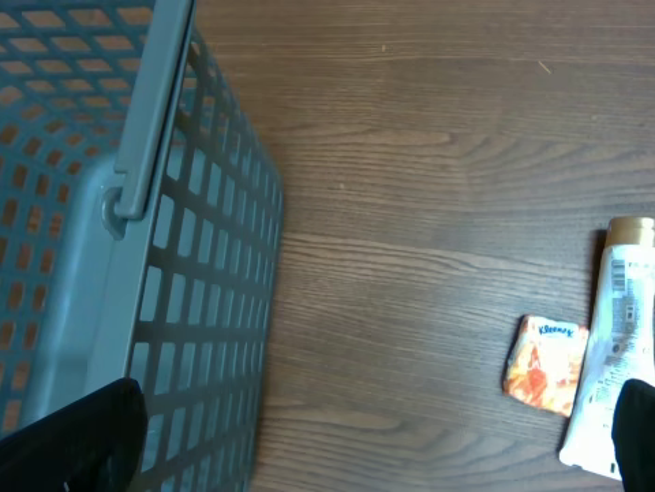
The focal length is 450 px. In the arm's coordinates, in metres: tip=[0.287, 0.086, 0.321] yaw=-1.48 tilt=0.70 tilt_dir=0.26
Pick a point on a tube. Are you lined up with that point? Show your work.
Tube: pixel (618, 360)
Going straight down, the gripper lands at: (419, 367)
Offset right in the picture: about 0.159 m
Offset up in the picture: about 0.009 m
Picture right, in the arm's axes = (cos(yaw), sin(yaw)) = (cos(-1.48), sin(-1.48)) = (0.091, -0.996)
Picture up, in the arm's axes = (-sin(yaw), cos(yaw)) = (0.996, 0.091)
Move = offset right * picture right + offset up * picture up = 0.159 * (0.091, -0.996) + 0.009 * (0.996, 0.091) = (0.023, -0.158) m
New position = tip + move = (0.287, 0.086) + (0.023, -0.158) = (0.310, -0.072) m
Distance to move = sqrt(0.023^2 + (-0.158)^2) = 0.160 m
Lined up (within 0.02 m)? 0.160 >= 0.02, so no
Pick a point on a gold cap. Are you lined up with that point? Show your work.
Gold cap: pixel (642, 231)
Going straight down, the gripper lands at: (419, 367)
Offset right in the picture: about 0.184 m
Offset up in the picture: about 0.110 m
Picture right, in the arm's axes = (cos(yaw), sin(yaw)) = (cos(-1.48), sin(-1.48)) = (0.091, -0.996)
Picture up, in the arm's axes = (-sin(yaw), cos(yaw)) = (0.996, 0.091)
Move = offset right * picture right + offset up * picture up = 0.184 * (0.091, -0.996) + 0.110 * (0.996, 0.091) = (0.126, -0.173) m
New position = tip + move = (0.287, 0.086) + (0.126, -0.173) = (0.413, -0.087) m
Distance to move = sqrt(0.126^2 + (-0.173)^2) = 0.214 m
Lined up (within 0.02 m)? 0.214 >= 0.02, so no
